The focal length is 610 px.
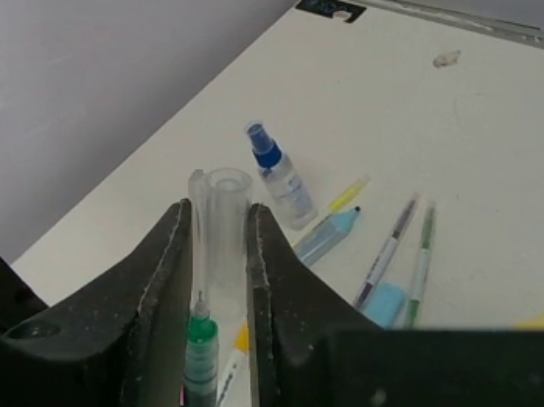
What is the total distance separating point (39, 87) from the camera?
2.298 feet

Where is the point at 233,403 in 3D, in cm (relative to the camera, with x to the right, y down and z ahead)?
(-3.2, 16.3, 51.1)

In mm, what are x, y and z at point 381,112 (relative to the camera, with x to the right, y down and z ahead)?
(117, -98, 652)

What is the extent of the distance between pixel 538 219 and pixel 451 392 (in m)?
0.524

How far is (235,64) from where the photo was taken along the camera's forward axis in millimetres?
805

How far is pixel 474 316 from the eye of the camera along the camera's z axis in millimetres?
485

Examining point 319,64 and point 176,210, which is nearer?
point 176,210

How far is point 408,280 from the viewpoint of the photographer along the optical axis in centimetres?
52.2

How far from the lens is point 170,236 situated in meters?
0.119

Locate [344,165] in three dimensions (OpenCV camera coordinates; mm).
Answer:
(73, -40, 626)

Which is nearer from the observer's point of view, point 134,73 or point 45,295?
point 45,295

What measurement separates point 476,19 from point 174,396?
0.695 m

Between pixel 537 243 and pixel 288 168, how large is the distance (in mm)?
213

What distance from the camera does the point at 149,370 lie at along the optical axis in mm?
78

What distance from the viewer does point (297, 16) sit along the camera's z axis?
824mm

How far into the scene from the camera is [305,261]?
0.568m

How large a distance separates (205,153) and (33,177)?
0.729ft

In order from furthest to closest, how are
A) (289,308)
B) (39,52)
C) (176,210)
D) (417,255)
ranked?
(39,52) → (417,255) → (176,210) → (289,308)

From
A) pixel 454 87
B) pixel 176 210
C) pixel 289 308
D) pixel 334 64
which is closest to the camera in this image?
pixel 289 308

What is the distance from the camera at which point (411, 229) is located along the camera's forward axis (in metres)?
0.550

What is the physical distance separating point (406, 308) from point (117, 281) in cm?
43.6

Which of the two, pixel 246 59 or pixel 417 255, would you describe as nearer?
pixel 417 255

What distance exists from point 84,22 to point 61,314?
0.687 metres
